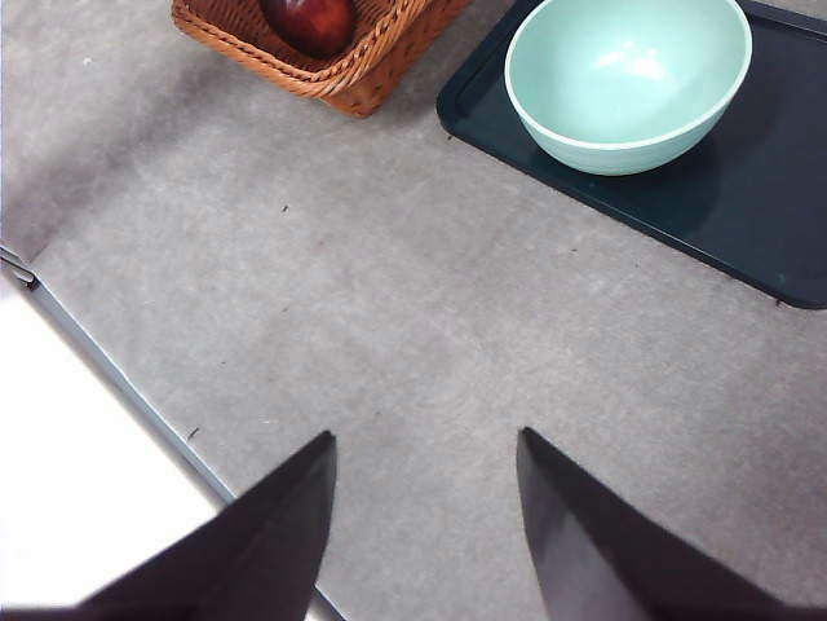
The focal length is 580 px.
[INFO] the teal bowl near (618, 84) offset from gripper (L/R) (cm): right by 11.8
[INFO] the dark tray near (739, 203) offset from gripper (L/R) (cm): right by 16.7
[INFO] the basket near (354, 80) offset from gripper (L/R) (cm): left by 4.2
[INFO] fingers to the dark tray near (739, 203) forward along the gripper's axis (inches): 8.1
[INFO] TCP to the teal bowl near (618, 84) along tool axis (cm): 27.7
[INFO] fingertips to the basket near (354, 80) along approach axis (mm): 272
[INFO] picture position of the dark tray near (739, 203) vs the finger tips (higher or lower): higher
